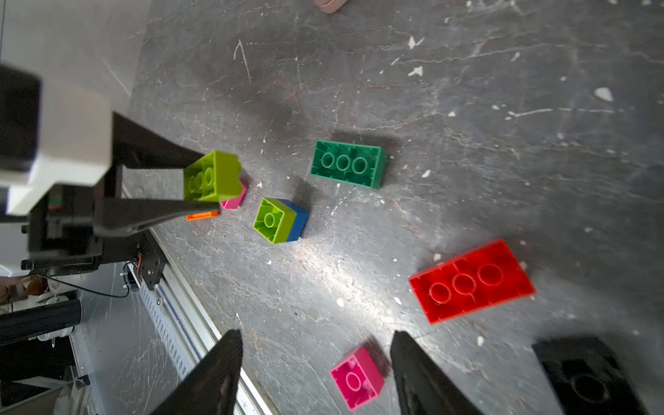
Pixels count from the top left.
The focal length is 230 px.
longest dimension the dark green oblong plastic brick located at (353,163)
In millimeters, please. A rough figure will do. 68
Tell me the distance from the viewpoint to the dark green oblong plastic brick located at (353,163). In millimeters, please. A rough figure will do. 203
